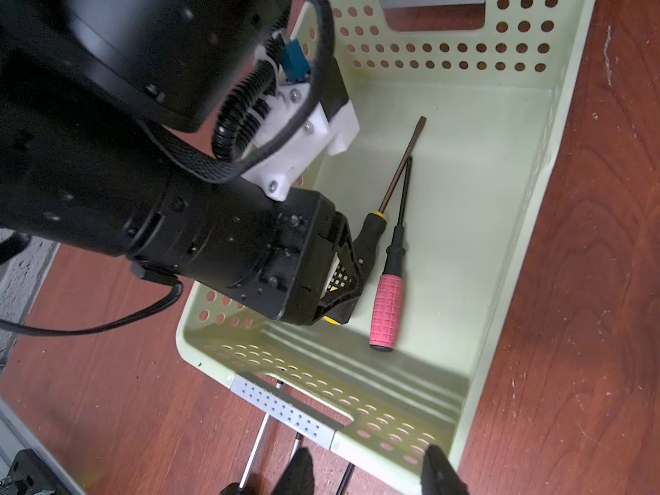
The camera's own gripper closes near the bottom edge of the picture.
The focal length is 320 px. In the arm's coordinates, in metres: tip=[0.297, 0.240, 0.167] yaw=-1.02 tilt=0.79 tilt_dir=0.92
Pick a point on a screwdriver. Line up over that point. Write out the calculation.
Screwdriver: pixel (390, 292)
Spot straight below the gripper: (447, 413)
Error right in the picture: about -0.038 m
Error up in the picture: about 0.083 m
Picture right, in the arm's axes = (cos(yaw), sin(yaw)) = (cos(-1.02), sin(-1.02)) = (0.523, -0.852)
Picture up, in the arm's axes = (-sin(yaw), cos(yaw)) = (0.852, 0.523)
Move = error right * picture right + error up * picture up = -0.038 * (0.523, -0.852) + 0.083 * (0.852, 0.523) = (0.051, 0.076) m
Goal = tip + move = (0.297, 0.240) + (0.051, 0.076) = (0.348, 0.316) m
Length of the move = sqrt(0.051^2 + 0.076^2) = 0.092 m
Lined up before moving (within 0.02 m)? 0.092 >= 0.02, so no
